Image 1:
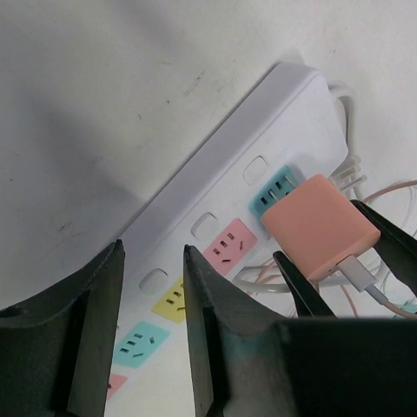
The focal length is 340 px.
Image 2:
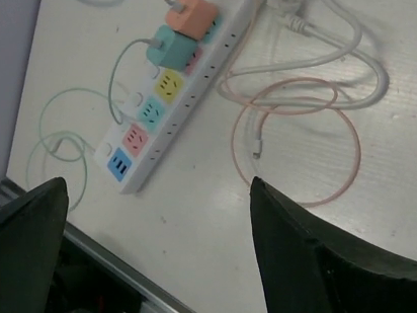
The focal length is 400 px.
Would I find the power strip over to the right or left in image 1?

Right.

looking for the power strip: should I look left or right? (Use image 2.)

Left.

